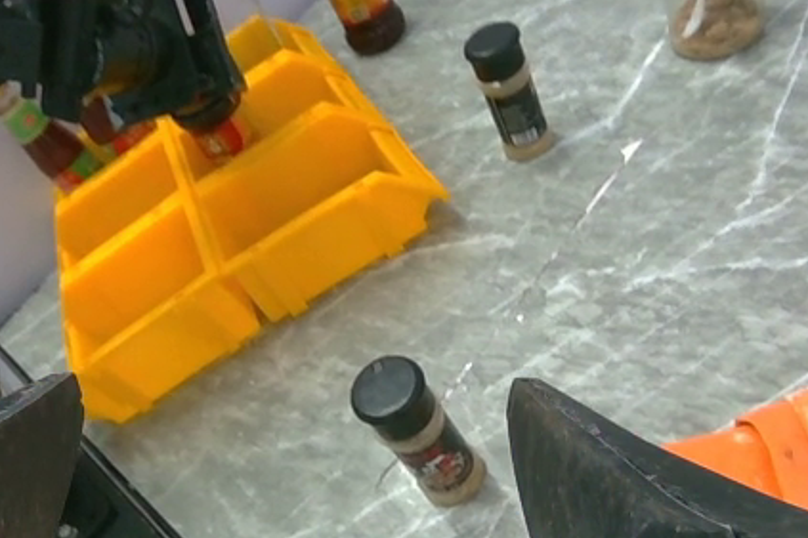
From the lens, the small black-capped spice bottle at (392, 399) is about 0.378 m away.
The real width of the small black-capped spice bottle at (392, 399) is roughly 0.034 m.
